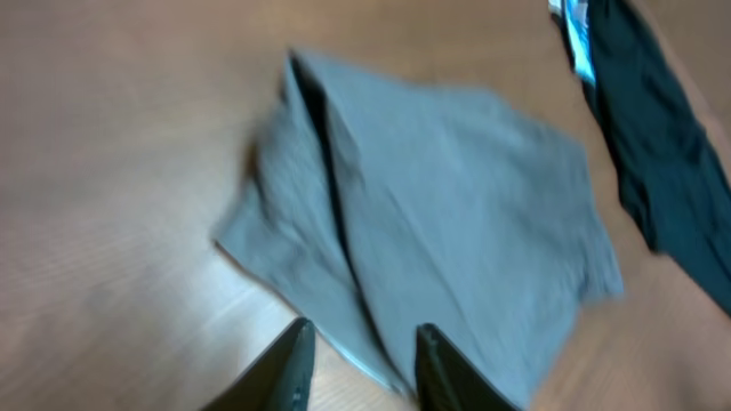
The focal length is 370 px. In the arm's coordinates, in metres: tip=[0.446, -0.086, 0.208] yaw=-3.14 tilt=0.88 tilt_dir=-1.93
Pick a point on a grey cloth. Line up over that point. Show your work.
Grey cloth: pixel (415, 220)
Going straight down, the gripper lands at: (252, 337)
Gap right in the picture: about 0.095 m
Gap up in the picture: about 0.082 m
Picture right, in the arm's axes = (cos(yaw), sin(yaw)) = (cos(-3.14), sin(-3.14)) = (-1.000, -0.002)
Picture up, in the arm's axes = (-sin(yaw), cos(yaw)) = (0.002, -1.000)
Move = gap right * picture right + gap up * picture up = 0.095 * (-1.000, -0.002) + 0.082 * (0.002, -1.000) = (-0.095, -0.082) m
New position = tip + move = (0.446, -0.086) + (-0.095, -0.082) = (0.351, -0.168) m
Distance to move = sqrt((-0.095)^2 + (-0.082)^2) = 0.125 m
Lined up before the move (within 0.02 m)? 0.125 >= 0.02, so no
